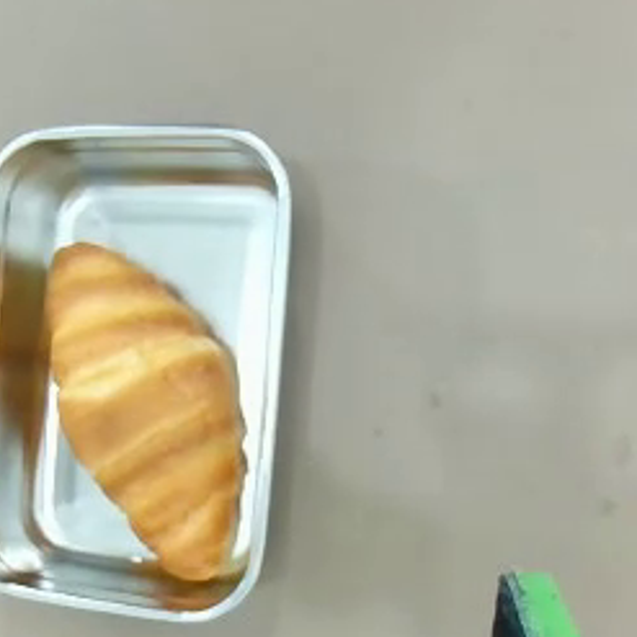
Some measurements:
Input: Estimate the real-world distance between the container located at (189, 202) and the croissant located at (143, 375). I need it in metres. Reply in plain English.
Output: A string stretched from the container located at (189, 202) to the croissant located at (143, 375) would measure 0.088 metres.
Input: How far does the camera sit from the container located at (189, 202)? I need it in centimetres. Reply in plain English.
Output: Measured from the camera, the container located at (189, 202) is 39.1 centimetres away.
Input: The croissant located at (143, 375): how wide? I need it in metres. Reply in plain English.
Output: The true width of the croissant located at (143, 375) is 0.068 metres.
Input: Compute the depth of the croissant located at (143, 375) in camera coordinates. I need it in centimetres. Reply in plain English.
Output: The camera is separated from the croissant located at (143, 375) by 34.8 centimetres.
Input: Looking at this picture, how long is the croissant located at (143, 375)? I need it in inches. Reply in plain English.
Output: Tip to tip, the croissant located at (143, 375) measures about 5.1 inches.
